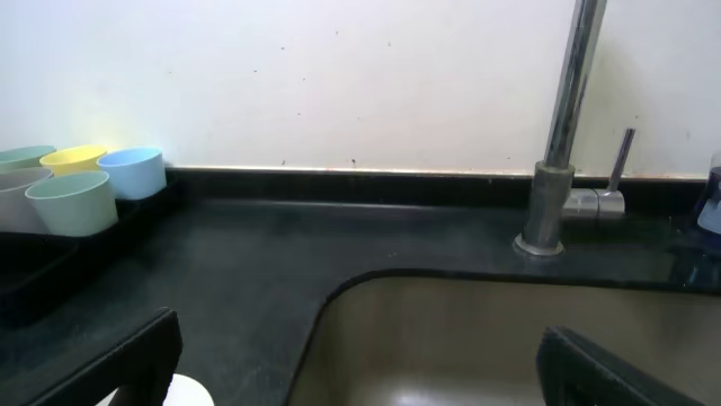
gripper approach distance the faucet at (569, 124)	26.6 cm
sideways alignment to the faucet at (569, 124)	19.0 cm to the right
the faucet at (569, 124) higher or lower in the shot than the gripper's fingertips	higher
